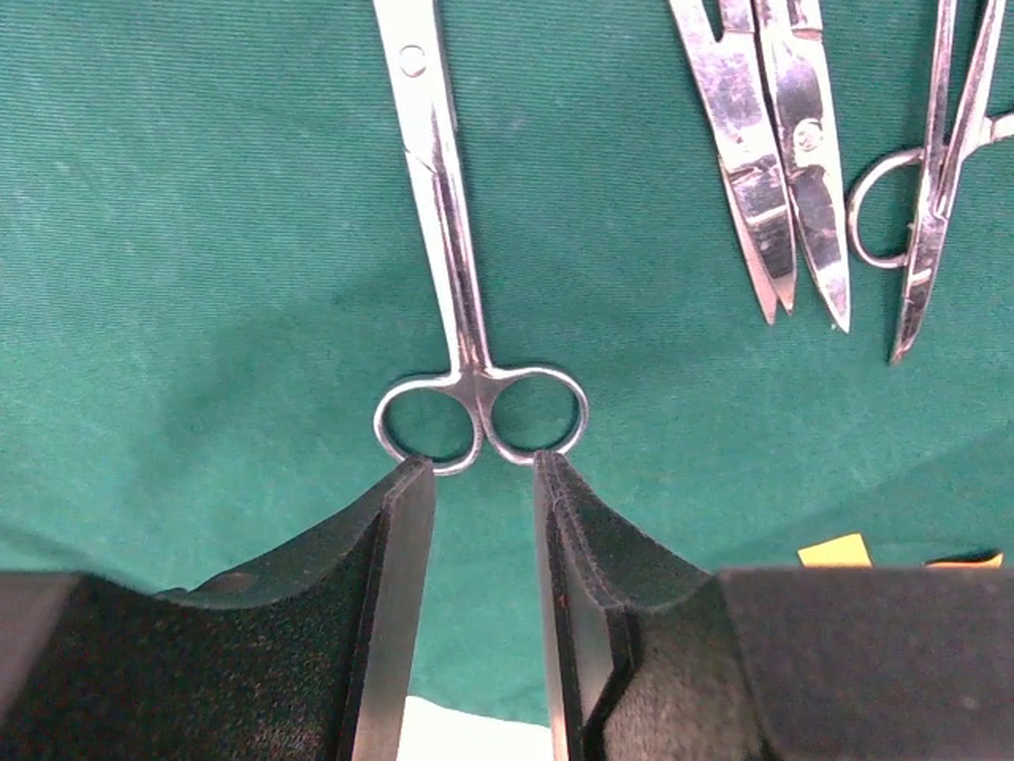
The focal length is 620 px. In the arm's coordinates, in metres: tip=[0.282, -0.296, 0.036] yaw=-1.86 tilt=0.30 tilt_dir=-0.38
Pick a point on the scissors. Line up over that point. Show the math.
Scissors: pixel (472, 381)
Going straight down, the gripper lands at: (483, 429)
Gap right in the image ~ -0.002 m
Gap up in the image ~ 0.015 m
Image right, in the arm's axes = (cos(yaw), sin(yaw)) = (cos(-1.86), sin(-1.86)) = (-0.285, -0.958)
Image up, in the arm's axes = (-sin(yaw), cos(yaw)) = (0.958, -0.285)
Move = gap right * image right + gap up * image up = -0.002 * (-0.285, -0.958) + 0.015 * (0.958, -0.285) = (0.015, -0.002) m
New position = tip + move = (0.282, -0.296) + (0.015, -0.002) = (0.297, -0.298) m
Length of the move = sqrt(0.015**2 + (-0.002)**2) = 0.015 m
Already lined up (within 0.02 m)? 0.015 < 0.02, so yes
